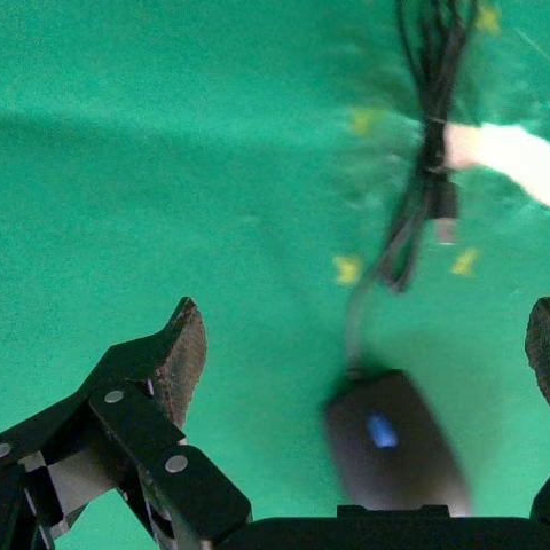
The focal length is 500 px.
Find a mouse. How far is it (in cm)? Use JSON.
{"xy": [400, 474], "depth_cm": 24.2}
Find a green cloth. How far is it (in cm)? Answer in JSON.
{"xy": [183, 132], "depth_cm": 23.4}
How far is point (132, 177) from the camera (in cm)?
23.2
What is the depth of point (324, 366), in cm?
25.5
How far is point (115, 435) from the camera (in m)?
0.09
